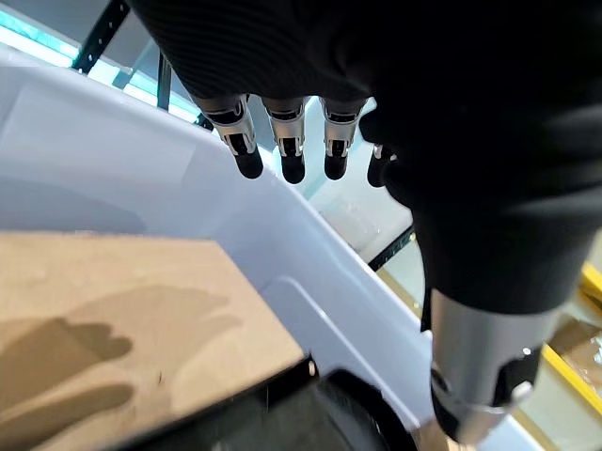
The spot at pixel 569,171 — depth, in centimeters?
Roughly 4.6 centimeters from the viewpoint.
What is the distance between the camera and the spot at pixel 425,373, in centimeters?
The spot at pixel 425,373 sits about 25.1 centimeters away.
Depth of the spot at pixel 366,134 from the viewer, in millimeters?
Around 65 millimeters.
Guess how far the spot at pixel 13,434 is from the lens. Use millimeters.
89 millimeters or so.
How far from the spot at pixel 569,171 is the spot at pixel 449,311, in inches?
roughly 1.4 inches
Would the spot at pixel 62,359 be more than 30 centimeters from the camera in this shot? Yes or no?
no
